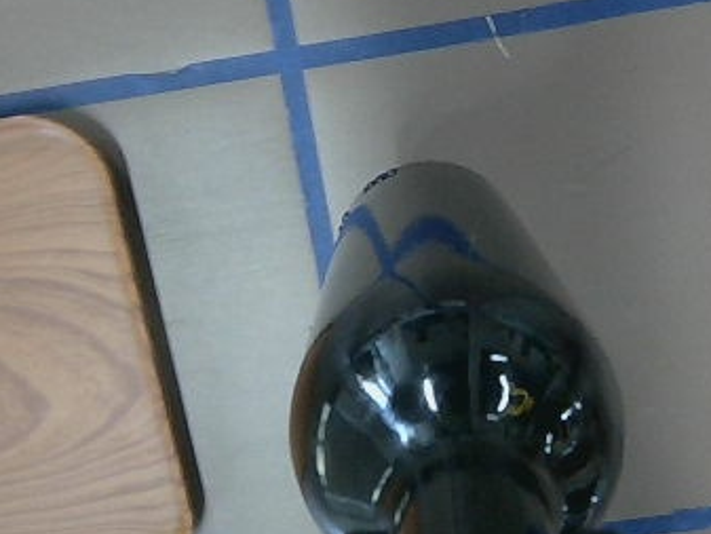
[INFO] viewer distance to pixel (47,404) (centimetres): 46
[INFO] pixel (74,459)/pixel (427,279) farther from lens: pixel (74,459)
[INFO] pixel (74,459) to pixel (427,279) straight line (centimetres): 31
